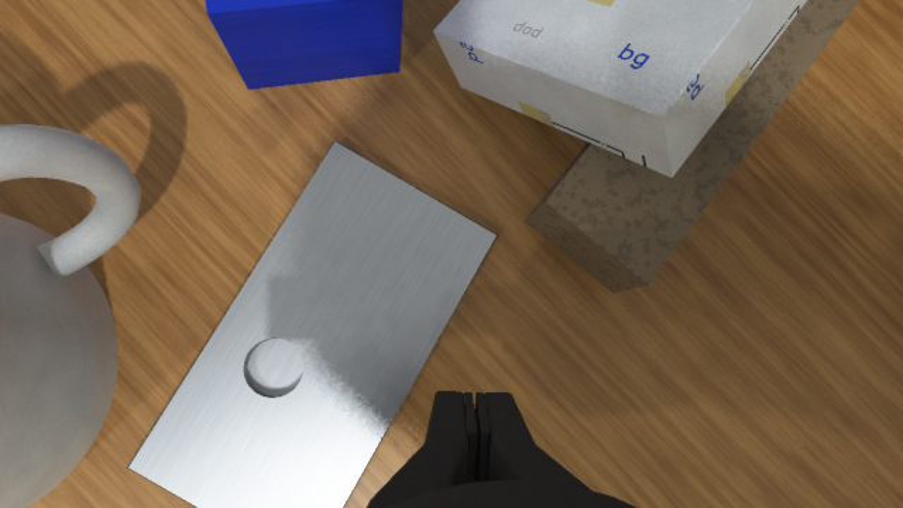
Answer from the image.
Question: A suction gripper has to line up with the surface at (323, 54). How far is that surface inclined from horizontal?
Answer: 90°.

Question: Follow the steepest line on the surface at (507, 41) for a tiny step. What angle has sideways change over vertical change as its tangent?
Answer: 56°.

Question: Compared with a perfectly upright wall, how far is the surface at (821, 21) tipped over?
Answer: 90°.

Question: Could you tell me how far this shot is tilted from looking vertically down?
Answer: 10°.

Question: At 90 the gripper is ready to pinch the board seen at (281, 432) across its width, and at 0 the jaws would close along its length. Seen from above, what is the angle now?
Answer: 62°.

